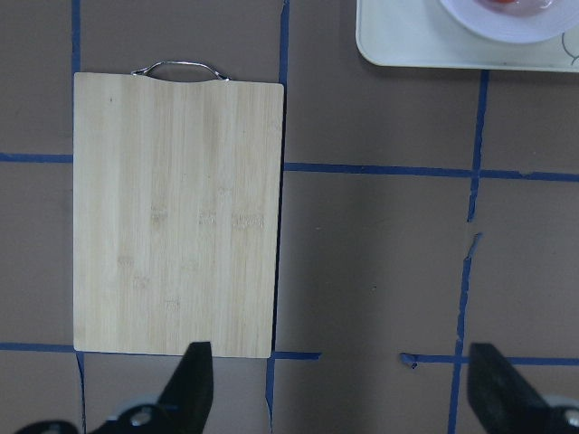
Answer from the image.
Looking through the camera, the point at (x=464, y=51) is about 490 mm away.
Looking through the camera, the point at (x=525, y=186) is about 511 mm away.
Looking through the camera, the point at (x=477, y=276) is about 522 mm away.
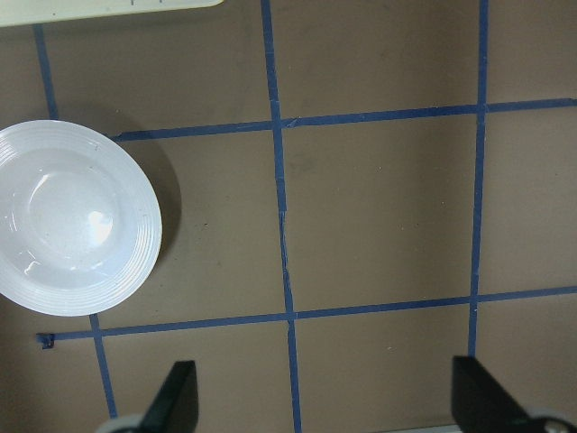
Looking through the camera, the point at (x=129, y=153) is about 478 mm away.
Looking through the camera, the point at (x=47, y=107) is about 463 mm away.
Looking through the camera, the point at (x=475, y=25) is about 461 mm away.
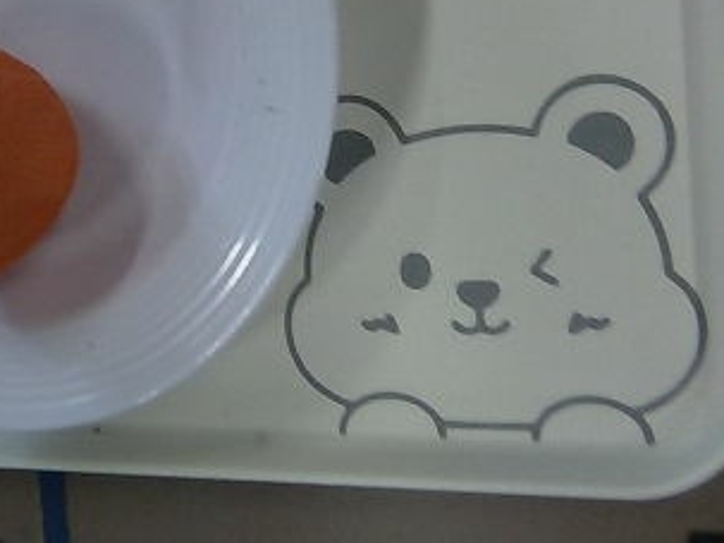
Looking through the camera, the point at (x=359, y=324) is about 327 mm away.
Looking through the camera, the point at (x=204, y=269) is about 312 mm away.
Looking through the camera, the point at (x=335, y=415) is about 335 mm away.
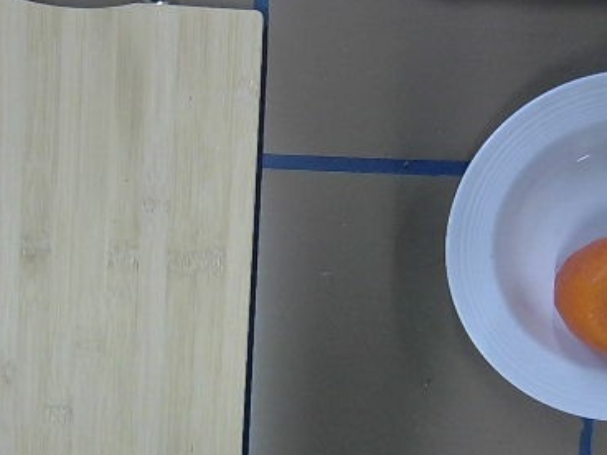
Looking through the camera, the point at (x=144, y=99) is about 494 mm away.
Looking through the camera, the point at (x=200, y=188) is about 499 mm away.
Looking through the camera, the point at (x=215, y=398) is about 509 mm away.
